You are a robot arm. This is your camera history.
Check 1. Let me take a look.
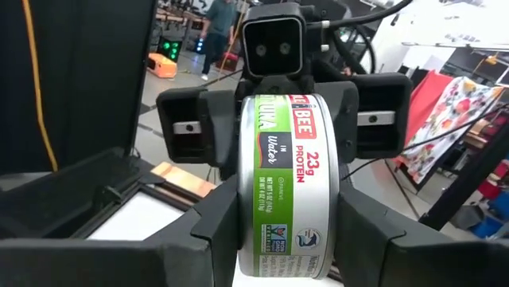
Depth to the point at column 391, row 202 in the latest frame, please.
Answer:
3594 mm.
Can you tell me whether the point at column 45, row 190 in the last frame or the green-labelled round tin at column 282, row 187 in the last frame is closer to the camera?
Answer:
The green-labelled round tin at column 282, row 187 in the last frame.
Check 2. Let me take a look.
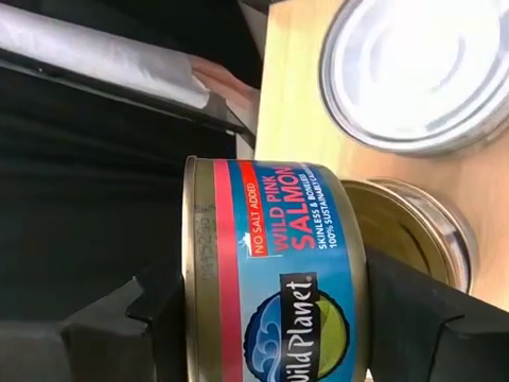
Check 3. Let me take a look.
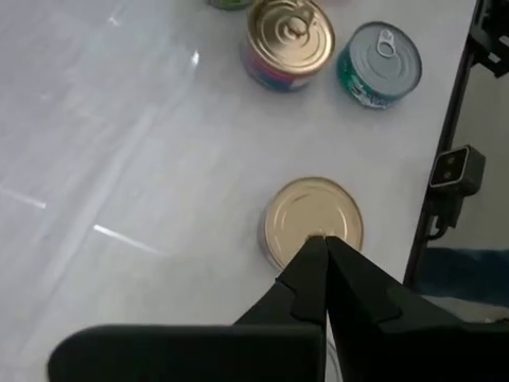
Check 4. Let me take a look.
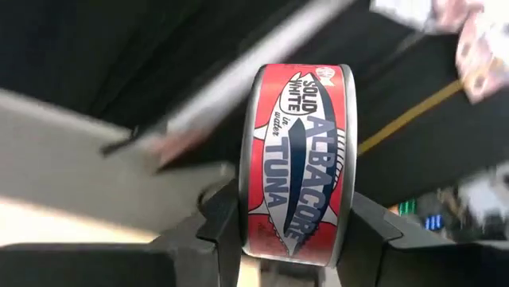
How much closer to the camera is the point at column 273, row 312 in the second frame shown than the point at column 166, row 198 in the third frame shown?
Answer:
229 mm.
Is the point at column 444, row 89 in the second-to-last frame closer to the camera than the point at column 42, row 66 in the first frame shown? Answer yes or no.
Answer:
Yes.
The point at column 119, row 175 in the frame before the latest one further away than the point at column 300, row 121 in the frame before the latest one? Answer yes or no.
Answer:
No.
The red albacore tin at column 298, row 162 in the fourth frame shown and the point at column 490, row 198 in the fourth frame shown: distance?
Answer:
5871 mm.
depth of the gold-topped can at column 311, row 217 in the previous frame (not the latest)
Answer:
282 mm.
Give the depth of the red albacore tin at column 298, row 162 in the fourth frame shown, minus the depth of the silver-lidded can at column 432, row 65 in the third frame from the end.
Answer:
-68 mm.
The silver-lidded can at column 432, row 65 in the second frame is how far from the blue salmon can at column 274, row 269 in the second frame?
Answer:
118 mm.
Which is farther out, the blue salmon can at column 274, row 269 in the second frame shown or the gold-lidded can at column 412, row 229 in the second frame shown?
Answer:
The gold-lidded can.
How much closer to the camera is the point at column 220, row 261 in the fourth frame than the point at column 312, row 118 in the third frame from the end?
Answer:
186 mm.
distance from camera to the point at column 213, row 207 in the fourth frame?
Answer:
76 mm.
